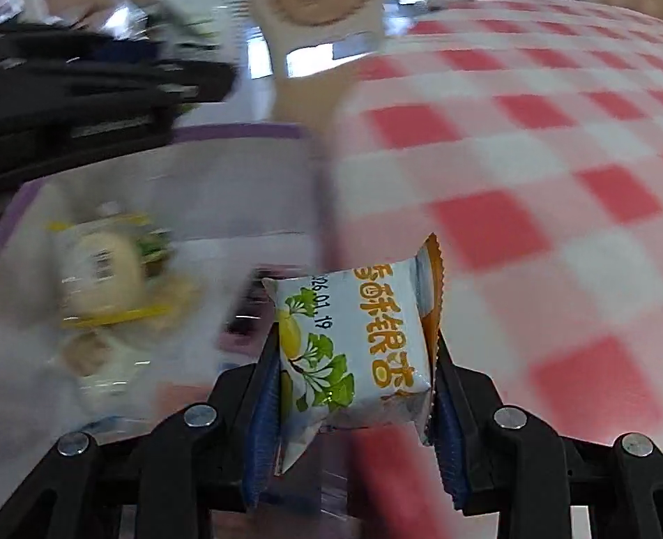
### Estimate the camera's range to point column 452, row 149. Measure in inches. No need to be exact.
11 in

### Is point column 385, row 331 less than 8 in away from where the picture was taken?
Yes

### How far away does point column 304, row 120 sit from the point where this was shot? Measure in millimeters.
890 mm

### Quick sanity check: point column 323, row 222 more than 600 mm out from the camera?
No

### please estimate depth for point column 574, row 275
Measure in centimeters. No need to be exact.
20 cm

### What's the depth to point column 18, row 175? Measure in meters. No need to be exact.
0.09 m

